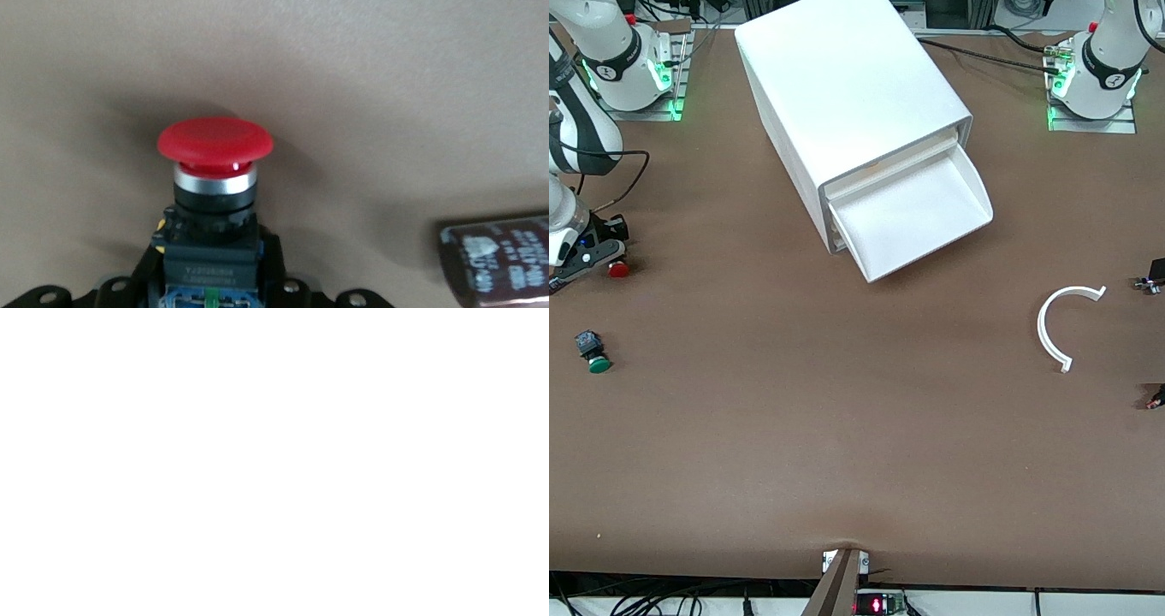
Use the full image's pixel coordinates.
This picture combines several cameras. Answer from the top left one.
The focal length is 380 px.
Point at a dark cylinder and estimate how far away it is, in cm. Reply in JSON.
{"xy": [505, 261], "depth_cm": 12.9}
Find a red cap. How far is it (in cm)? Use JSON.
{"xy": [215, 140], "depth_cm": 12.3}
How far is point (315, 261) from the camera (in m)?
0.157
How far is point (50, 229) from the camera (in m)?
0.161
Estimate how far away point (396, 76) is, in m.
0.139
